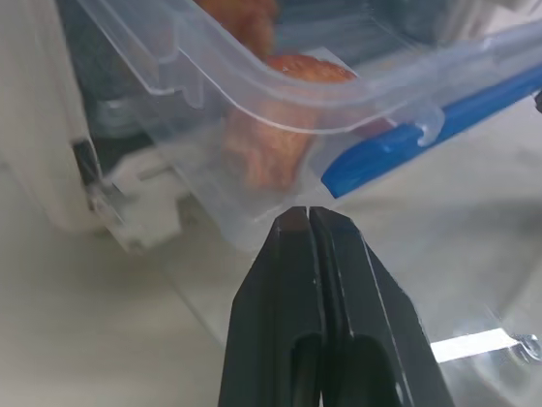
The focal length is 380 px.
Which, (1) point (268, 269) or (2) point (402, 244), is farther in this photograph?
(2) point (402, 244)

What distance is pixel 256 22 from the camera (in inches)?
7.17

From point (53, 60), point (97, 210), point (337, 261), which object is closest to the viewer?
point (337, 261)

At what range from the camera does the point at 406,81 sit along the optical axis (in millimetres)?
89

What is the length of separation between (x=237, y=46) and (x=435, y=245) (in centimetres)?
14.0

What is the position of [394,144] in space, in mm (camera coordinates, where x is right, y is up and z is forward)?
(33, 16, 101)

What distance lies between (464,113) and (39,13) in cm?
12.1

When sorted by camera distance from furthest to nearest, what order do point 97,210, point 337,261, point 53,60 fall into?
point 97,210, point 53,60, point 337,261

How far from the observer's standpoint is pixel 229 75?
0.249ft

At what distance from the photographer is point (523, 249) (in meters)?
0.180

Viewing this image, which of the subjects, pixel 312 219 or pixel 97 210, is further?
pixel 97 210

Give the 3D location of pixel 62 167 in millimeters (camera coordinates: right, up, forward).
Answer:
(-72, 13, 132)

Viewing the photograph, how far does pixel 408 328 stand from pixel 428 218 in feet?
0.460

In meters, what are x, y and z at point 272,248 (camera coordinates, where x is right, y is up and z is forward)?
(0.000, -0.009, 0.075)

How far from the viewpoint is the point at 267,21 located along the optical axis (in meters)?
0.186

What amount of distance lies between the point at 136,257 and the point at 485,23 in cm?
25.7

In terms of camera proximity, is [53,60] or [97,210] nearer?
[53,60]

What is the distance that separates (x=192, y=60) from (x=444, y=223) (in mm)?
151

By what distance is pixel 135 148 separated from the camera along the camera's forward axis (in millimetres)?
139

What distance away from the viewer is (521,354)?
14.3 cm

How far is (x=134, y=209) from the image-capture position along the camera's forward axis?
142mm

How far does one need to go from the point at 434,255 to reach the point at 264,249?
4.91 inches

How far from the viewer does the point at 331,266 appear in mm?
68
